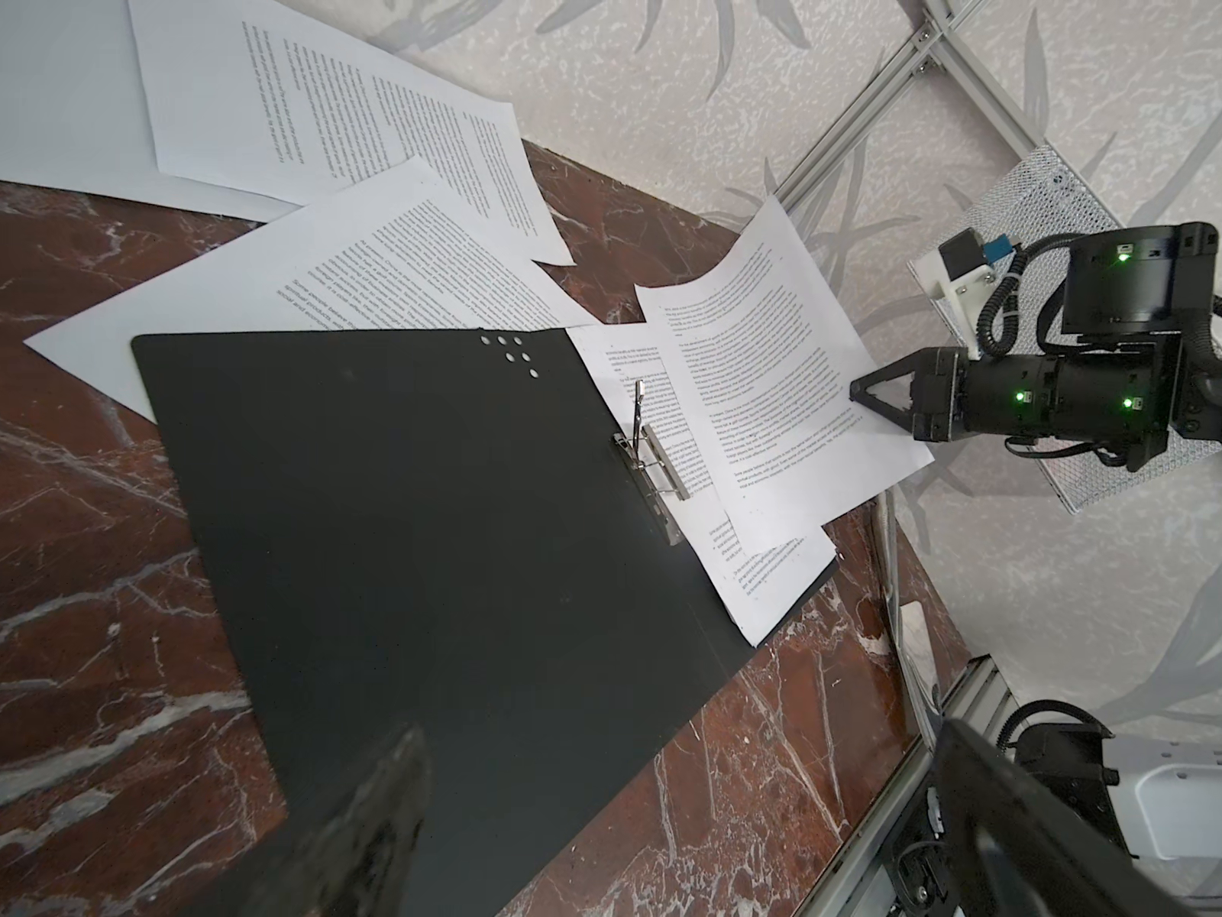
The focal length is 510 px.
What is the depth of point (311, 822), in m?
0.069
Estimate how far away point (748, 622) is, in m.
0.430
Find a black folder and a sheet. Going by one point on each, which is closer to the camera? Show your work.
Black folder: pixel (450, 578), depth ≈ 29.3 cm
Sheet: pixel (766, 354), depth ≈ 53.6 cm
Comparison: 29.3 < 53.6
Answer: black folder
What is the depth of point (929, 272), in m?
0.401
